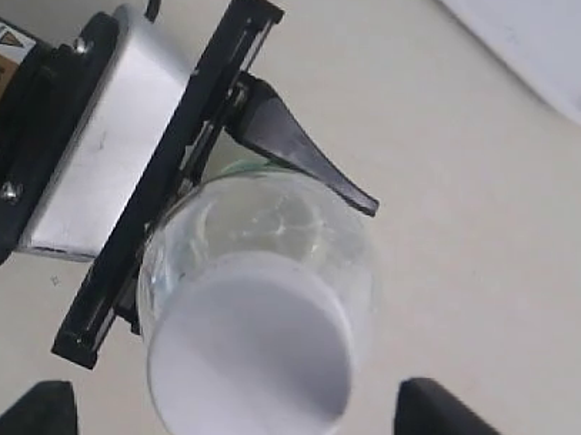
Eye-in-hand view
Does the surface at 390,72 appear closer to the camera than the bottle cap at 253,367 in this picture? no
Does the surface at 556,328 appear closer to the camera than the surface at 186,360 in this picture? no
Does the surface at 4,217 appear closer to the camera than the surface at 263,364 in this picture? no
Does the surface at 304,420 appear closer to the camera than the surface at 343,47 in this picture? yes
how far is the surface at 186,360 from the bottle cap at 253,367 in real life 0.5 inches
